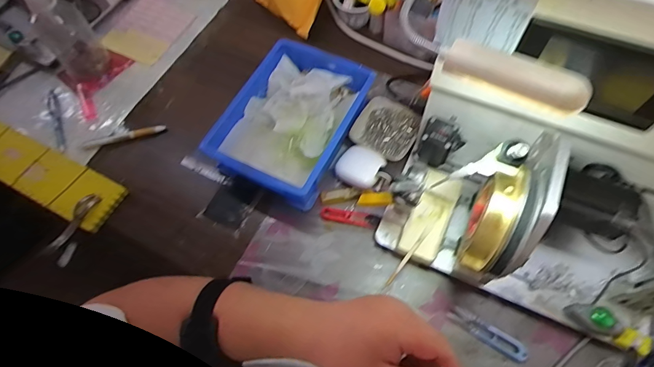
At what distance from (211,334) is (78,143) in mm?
488

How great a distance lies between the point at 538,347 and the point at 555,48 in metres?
0.36

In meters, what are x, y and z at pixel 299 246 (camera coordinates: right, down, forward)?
(-0.041, 0.092, 0.567)

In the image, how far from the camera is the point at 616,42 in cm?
31.0

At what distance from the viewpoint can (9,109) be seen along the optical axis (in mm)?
692

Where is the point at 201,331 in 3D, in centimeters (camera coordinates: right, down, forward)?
(-11.2, 13.2, 34.8)

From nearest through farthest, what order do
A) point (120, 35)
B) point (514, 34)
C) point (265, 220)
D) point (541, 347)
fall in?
1. point (514, 34)
2. point (541, 347)
3. point (265, 220)
4. point (120, 35)

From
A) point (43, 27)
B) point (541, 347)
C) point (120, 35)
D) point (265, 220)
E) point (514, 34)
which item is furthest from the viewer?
point (120, 35)

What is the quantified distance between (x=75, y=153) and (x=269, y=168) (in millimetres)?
338

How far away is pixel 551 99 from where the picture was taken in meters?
0.22

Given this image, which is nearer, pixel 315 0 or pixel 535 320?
pixel 535 320

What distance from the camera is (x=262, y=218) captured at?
0.59 m

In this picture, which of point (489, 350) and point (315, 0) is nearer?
point (489, 350)

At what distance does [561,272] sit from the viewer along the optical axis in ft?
1.67

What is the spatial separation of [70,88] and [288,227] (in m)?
0.50

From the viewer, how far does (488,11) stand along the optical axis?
1.107 ft

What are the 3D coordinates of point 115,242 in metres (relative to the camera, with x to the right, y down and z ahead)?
(-0.322, 0.090, 0.593)

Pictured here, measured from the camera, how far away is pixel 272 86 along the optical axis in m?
0.66

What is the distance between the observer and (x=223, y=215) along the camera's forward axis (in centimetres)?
58.9

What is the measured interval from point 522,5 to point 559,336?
40.7 cm

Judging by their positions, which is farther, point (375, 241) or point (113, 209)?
point (113, 209)

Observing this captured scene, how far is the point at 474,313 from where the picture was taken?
51.5 cm

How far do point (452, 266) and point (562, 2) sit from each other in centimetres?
33.3
